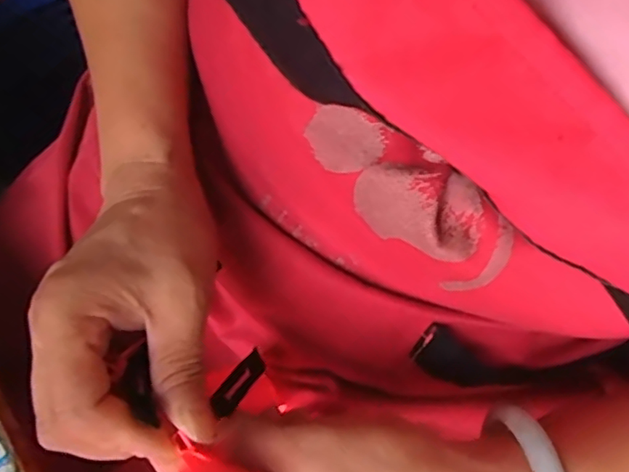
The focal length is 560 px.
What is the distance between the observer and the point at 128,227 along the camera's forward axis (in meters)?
0.237

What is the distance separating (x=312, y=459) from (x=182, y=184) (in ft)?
0.431

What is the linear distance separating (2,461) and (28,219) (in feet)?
0.573

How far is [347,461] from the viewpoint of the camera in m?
0.219

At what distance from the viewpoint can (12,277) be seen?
41.2 centimetres

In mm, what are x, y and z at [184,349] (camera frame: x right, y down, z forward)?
(-53, 47, 231)

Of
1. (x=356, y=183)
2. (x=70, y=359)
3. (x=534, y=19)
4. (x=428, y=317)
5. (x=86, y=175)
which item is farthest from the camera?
(x=86, y=175)

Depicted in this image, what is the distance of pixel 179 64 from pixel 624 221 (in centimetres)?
22.0

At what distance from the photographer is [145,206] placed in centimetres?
24.3

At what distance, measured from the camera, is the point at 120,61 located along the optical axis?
282 millimetres

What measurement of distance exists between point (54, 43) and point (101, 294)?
697mm

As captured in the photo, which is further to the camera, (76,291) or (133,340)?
(133,340)

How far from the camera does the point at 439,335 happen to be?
0.285m

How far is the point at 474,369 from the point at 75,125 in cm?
32.1

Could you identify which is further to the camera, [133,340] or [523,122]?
[133,340]

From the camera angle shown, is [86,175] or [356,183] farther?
[86,175]

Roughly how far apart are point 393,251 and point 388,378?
0.092 m

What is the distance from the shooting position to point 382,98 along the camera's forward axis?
0.545 ft

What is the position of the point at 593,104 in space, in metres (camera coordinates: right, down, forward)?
(0.077, -0.036, 0.156)

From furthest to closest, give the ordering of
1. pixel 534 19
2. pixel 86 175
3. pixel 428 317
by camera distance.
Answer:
pixel 86 175 > pixel 428 317 > pixel 534 19

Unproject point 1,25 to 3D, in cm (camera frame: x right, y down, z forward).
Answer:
(-38.3, -25.8, 69.0)

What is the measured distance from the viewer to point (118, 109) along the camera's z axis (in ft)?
0.896

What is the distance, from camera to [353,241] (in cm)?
26.1
